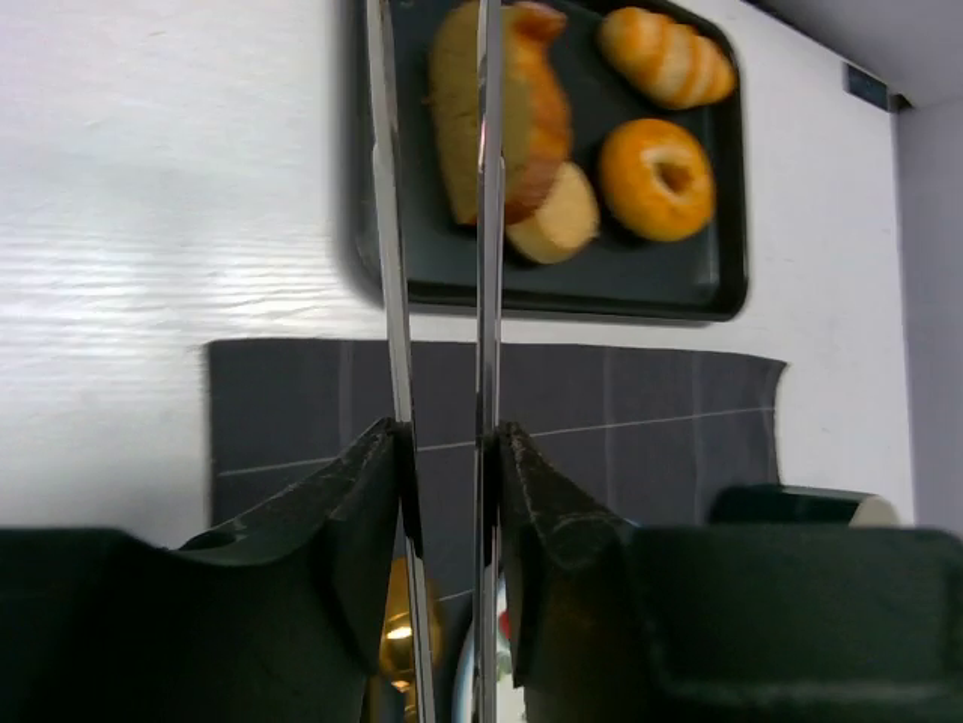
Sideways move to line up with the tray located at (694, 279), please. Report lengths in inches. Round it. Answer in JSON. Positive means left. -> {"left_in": -7}
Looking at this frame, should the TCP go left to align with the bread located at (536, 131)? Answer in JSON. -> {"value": false}
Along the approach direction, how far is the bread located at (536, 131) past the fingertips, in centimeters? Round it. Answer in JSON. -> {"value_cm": 19}
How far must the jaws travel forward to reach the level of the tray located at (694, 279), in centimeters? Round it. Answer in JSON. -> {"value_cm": 28}
